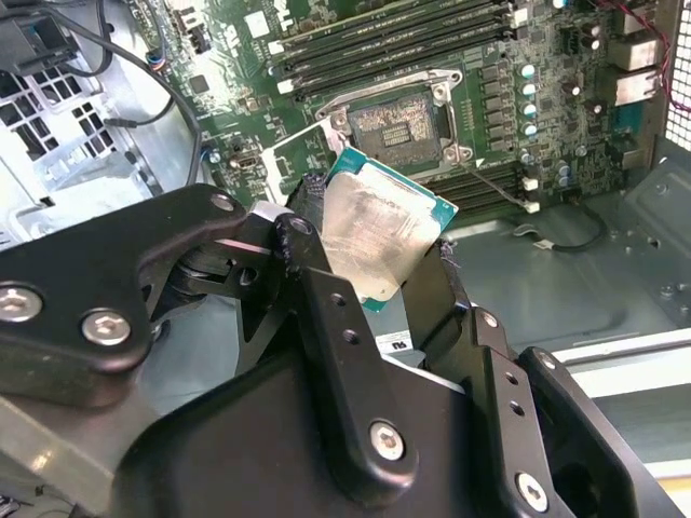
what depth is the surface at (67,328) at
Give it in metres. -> about 0.057 m
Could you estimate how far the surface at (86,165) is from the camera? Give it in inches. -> about 11.1 in
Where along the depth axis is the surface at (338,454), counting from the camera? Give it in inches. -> about 2.4 in
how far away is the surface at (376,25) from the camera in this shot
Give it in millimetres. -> about 266 mm
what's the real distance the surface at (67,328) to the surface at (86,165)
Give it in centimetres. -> about 27.1 cm
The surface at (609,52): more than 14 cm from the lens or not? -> yes
